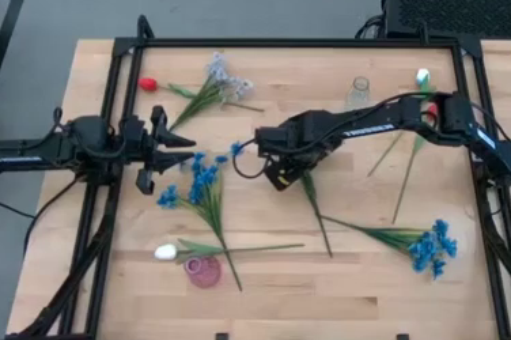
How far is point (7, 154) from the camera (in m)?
0.862
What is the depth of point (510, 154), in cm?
90.1
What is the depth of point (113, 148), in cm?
85.4
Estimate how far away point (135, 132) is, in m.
0.811
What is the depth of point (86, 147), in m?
0.795
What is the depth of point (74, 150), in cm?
83.7
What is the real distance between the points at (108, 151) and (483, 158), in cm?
74.5
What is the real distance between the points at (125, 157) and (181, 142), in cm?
11.1
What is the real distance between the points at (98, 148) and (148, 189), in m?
0.122
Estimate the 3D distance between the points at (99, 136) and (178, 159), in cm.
15.4
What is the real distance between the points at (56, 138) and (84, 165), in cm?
7.9
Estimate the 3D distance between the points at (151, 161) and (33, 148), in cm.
24.7
